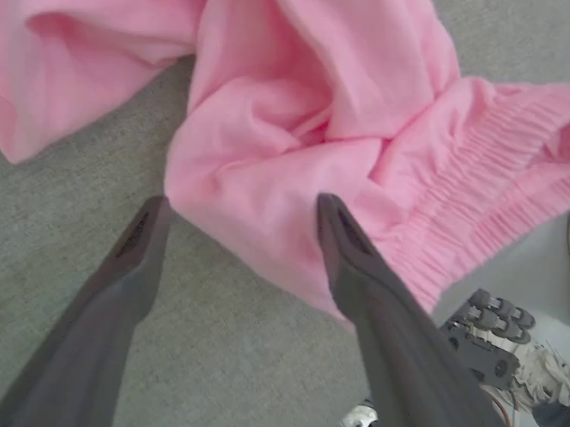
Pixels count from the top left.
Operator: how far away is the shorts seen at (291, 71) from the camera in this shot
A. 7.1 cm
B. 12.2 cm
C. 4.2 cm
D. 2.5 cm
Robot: B.
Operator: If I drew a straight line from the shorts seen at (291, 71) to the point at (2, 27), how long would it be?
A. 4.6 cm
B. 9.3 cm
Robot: B.
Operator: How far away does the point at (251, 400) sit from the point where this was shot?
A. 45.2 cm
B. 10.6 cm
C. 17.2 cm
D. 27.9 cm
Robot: C.
